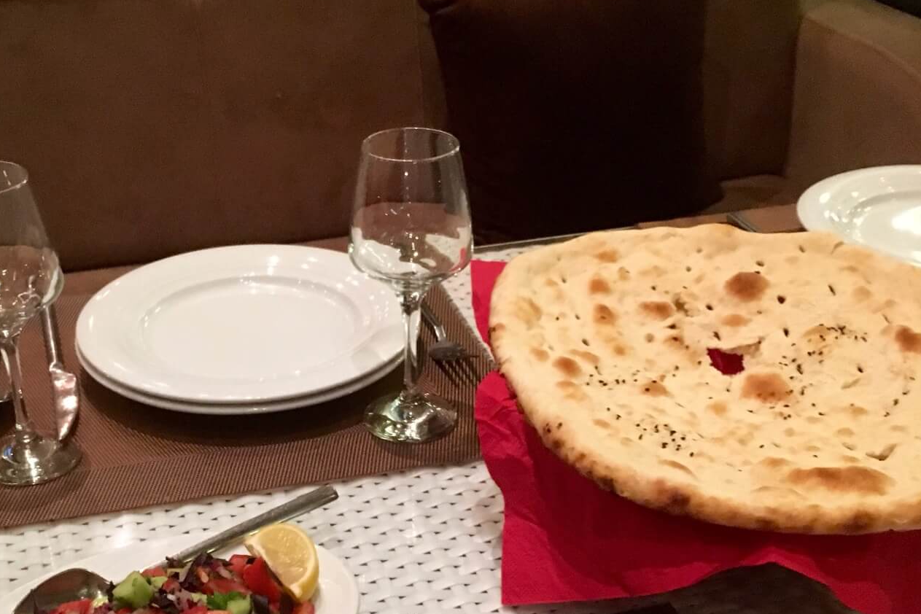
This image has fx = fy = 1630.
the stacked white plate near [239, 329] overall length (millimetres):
227
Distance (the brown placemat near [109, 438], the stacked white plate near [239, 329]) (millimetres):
149
